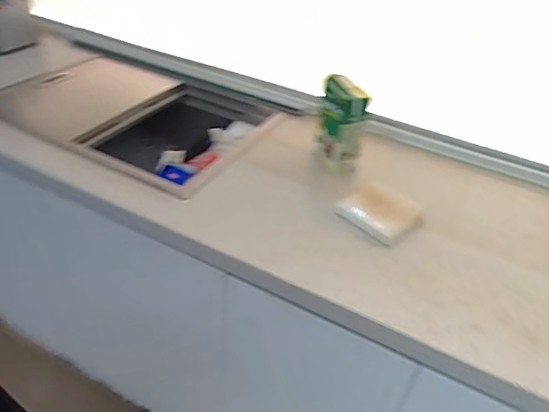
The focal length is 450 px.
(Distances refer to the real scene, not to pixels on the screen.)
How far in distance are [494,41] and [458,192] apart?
834 mm

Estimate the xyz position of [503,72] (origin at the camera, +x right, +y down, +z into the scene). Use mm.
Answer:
(845, -492, 1657)

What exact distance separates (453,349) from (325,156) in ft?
1.481

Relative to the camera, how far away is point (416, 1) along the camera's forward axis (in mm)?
1336

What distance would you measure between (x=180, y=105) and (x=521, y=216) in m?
0.853

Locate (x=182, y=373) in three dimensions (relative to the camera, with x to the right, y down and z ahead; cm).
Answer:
(-21.6, 39.4, 105.8)

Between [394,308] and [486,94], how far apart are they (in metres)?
1.285

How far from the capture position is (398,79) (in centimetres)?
177.4

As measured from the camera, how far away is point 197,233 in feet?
2.545

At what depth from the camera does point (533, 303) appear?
27.94 inches

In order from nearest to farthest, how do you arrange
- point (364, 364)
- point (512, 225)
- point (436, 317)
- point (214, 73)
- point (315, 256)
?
point (436, 317)
point (315, 256)
point (512, 225)
point (364, 364)
point (214, 73)

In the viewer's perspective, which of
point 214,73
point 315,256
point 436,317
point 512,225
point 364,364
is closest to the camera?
point 436,317

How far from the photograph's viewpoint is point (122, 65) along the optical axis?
1273mm

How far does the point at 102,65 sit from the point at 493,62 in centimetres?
129.3

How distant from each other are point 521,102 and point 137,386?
167.7 cm

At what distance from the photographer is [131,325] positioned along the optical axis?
1.013 m

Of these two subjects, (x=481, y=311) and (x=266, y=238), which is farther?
(x=266, y=238)

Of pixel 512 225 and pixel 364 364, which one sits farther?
pixel 364 364

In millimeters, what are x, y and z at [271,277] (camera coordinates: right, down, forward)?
(-5, 114, 725)

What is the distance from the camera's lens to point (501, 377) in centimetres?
60.5

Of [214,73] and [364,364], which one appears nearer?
[364,364]

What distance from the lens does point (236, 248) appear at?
2.450 ft

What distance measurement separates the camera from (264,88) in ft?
3.804
